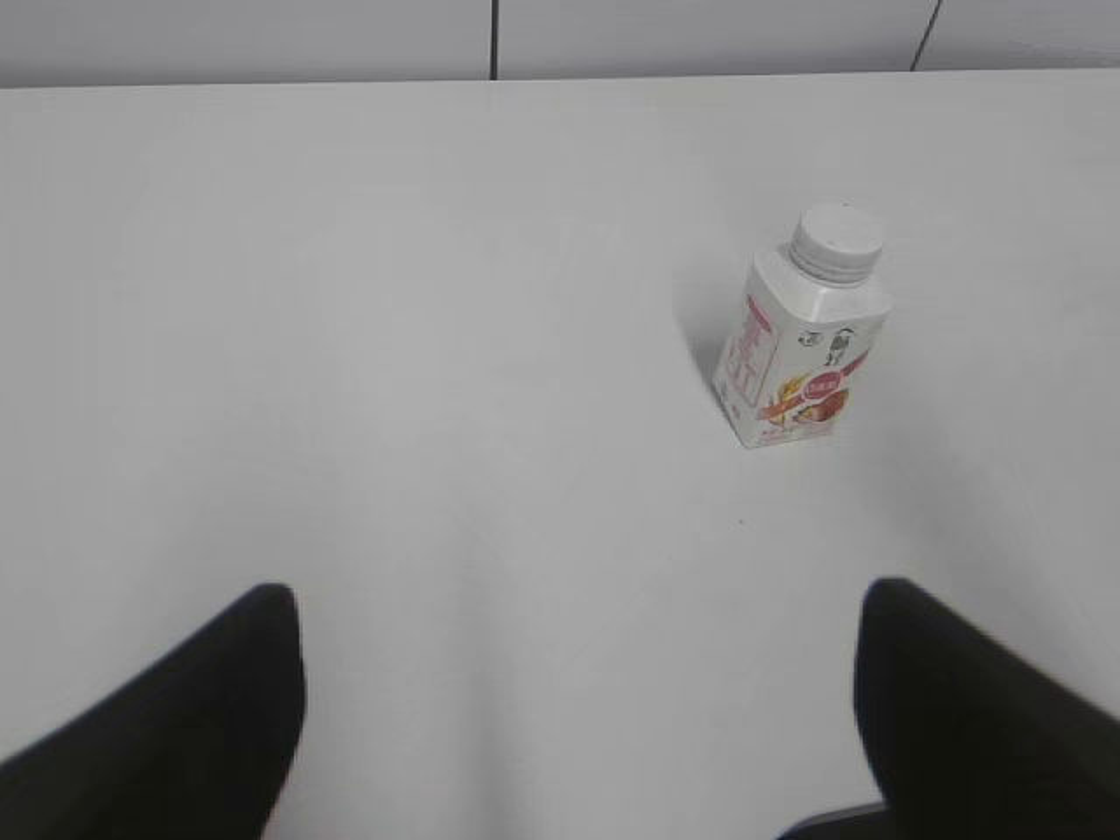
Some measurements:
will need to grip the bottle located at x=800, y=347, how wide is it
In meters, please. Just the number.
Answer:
0.056
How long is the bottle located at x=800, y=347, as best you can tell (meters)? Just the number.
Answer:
0.118
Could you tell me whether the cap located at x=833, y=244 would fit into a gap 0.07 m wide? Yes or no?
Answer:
yes
